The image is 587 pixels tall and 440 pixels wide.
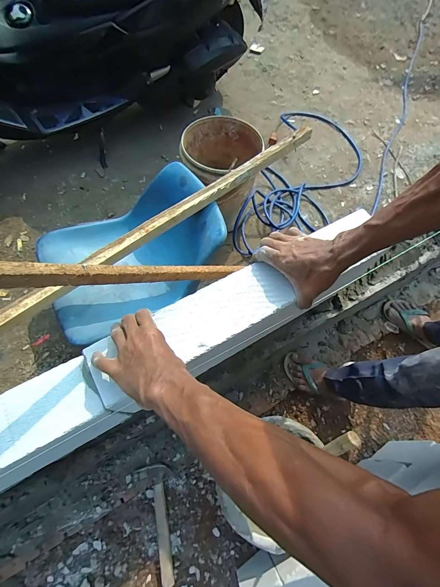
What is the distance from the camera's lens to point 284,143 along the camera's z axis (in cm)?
88.3

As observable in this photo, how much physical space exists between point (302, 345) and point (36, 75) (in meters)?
1.510

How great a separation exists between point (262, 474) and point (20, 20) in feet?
5.505

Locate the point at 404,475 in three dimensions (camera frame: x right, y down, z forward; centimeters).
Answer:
(45.6, 45.0, 70.4)

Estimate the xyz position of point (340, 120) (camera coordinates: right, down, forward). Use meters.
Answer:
(0.759, -1.093, 1.800)

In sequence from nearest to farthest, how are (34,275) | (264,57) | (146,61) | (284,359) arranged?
(34,275)
(284,359)
(146,61)
(264,57)

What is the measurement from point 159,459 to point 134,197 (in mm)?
1158

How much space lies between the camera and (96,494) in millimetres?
822

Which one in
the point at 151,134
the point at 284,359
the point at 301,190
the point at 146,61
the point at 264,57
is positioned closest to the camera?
the point at 284,359

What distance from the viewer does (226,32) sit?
1.270m

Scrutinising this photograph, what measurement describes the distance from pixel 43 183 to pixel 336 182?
1511 millimetres

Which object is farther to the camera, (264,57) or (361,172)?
(264,57)

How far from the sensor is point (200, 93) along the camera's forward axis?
59.88 inches

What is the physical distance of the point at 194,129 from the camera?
3.687 ft

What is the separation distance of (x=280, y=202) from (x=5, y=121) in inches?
48.86

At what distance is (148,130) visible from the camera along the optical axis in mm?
1606

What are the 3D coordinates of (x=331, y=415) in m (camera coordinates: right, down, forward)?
(0.387, 0.421, 0.990)

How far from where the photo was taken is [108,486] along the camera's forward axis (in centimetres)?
83.1

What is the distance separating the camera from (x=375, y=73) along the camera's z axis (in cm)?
207.0

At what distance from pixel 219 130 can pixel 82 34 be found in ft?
2.087

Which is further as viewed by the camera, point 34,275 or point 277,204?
point 277,204

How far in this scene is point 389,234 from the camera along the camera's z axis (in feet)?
1.267

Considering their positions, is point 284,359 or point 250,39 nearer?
point 284,359
